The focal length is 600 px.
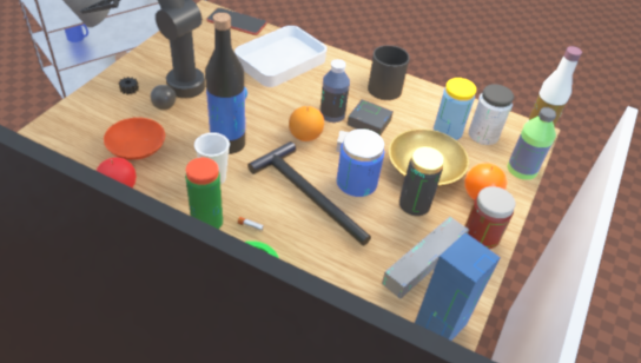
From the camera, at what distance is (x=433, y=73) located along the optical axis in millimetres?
2808

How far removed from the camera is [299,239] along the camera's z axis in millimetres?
1122

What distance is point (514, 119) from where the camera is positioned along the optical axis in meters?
1.429

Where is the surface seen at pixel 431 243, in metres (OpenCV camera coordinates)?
(0.206, 0.114, 1.091)

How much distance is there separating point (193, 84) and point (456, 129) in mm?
602

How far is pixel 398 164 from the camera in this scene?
1.271 meters

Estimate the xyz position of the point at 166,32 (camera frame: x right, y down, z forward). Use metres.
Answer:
(-0.325, -0.315, 1.277)

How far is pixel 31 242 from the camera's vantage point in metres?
0.769

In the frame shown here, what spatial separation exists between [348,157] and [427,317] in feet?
1.128

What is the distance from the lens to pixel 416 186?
1.125 metres

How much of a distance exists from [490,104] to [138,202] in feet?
2.947

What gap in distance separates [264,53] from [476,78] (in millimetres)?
1555

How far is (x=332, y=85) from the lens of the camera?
1299 mm

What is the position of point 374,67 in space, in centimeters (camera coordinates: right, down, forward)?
(12.6, -26.5, 140.2)

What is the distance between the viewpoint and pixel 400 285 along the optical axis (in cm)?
102.5

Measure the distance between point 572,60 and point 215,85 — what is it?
2.372 ft

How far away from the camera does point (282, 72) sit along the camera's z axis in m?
1.434
